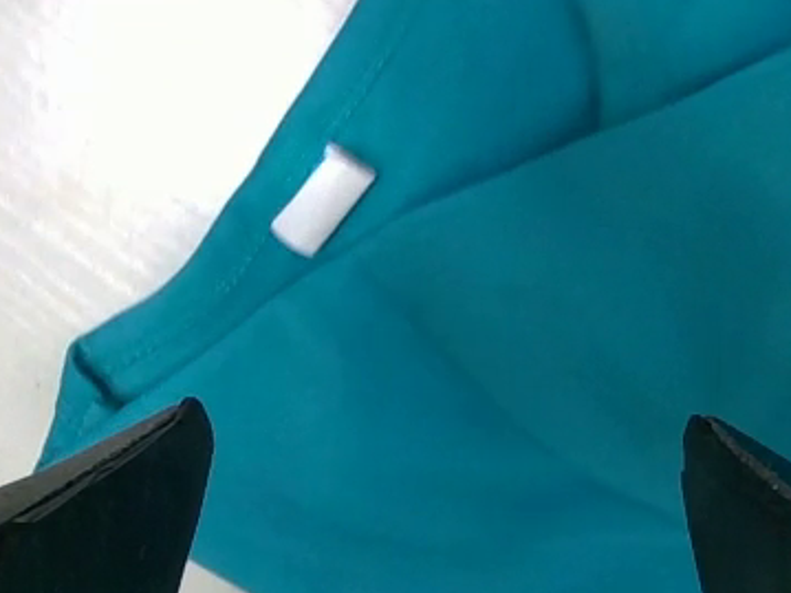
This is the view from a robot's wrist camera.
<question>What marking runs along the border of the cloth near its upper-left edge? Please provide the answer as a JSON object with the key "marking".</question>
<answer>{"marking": "a line of stitching"}</answer>
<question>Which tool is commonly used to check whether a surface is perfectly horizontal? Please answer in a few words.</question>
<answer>A spirit level</answer>
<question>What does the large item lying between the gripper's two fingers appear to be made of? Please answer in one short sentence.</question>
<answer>It appears to be made of woven or knitted fabric.</answer>
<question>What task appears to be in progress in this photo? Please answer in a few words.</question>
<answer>Handling or folding a cloth</answer>
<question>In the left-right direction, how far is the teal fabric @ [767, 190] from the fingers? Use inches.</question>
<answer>Around 2.9 in to the right.</answer>
